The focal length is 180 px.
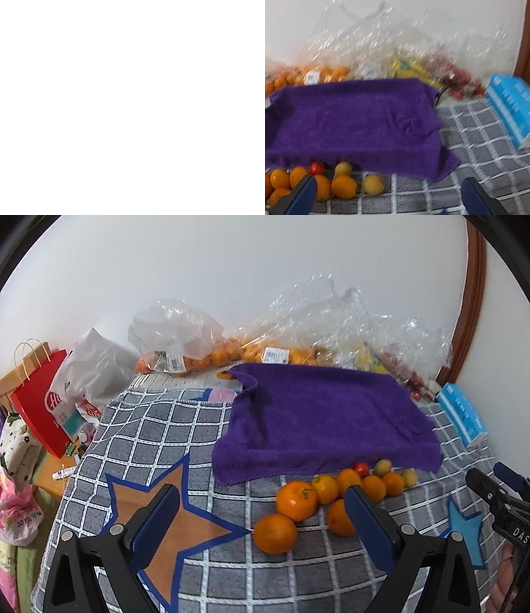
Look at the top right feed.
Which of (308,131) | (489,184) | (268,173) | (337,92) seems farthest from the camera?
(337,92)

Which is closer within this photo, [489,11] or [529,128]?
[529,128]

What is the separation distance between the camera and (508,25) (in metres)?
0.464

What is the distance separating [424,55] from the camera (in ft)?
1.311

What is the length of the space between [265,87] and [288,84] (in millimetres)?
72

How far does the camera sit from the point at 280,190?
7.29 inches

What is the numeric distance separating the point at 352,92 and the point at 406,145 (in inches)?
7.41

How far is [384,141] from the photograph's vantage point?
29.2 centimetres

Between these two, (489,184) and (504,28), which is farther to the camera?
(504,28)

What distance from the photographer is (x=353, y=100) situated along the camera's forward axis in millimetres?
392

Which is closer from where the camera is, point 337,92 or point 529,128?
point 529,128

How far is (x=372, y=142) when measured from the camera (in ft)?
0.962

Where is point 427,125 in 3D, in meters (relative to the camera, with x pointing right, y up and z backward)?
(0.048, -0.028, -0.290)

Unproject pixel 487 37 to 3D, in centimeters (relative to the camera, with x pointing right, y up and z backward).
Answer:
(27.4, 21.8, -48.4)

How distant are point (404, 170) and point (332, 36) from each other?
1.228 ft

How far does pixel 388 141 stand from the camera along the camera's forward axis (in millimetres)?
293

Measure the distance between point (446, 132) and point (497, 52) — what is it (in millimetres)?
380

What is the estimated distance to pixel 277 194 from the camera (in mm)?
178

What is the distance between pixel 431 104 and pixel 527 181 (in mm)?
212

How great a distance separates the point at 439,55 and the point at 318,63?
0.306 meters

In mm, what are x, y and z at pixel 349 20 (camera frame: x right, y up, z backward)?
(-118, 222, -417)

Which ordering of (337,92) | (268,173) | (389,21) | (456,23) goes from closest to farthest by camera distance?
(268,173), (337,92), (389,21), (456,23)

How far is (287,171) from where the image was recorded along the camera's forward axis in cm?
23.8
